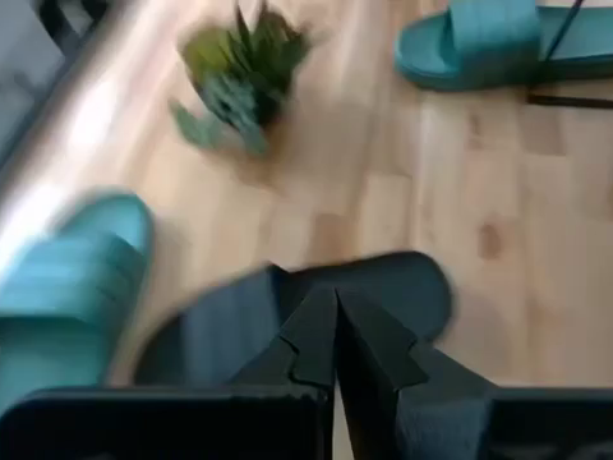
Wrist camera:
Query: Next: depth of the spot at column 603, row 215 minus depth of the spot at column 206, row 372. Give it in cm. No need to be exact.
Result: 8
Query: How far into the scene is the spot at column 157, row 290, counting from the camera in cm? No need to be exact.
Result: 35
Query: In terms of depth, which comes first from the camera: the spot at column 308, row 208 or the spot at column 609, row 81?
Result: spot at column 308, row 208
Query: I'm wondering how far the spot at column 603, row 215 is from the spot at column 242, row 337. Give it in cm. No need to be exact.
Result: 33
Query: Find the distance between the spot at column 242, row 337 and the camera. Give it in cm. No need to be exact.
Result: 28
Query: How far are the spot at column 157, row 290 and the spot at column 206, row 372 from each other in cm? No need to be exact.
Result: 10
